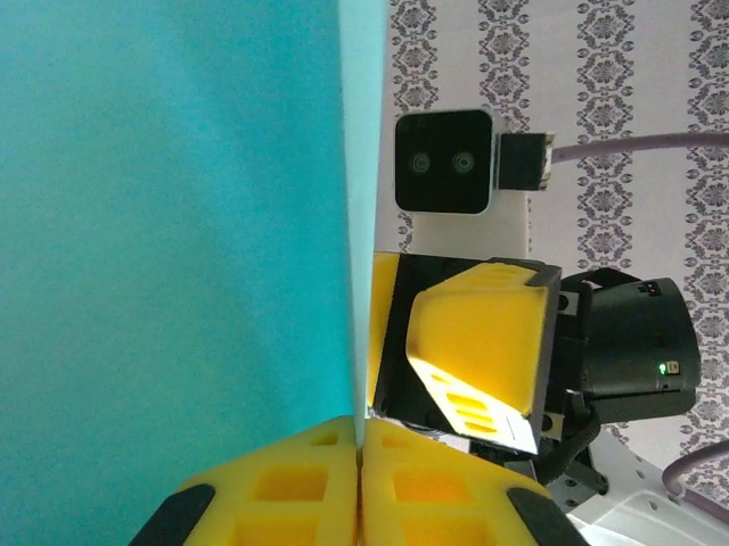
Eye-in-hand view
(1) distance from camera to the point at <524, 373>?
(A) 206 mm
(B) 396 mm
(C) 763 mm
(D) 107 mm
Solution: (D) 107 mm
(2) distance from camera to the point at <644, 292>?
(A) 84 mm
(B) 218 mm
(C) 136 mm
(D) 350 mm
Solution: (B) 218 mm
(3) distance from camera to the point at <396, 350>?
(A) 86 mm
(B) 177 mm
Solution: (B) 177 mm
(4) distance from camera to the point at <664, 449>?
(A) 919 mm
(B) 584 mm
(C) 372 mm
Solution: (B) 584 mm
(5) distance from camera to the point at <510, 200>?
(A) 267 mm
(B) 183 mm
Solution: (B) 183 mm
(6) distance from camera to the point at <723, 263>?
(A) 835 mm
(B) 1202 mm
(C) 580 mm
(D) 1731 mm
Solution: (C) 580 mm
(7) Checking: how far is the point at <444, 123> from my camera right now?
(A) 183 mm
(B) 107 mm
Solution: (A) 183 mm
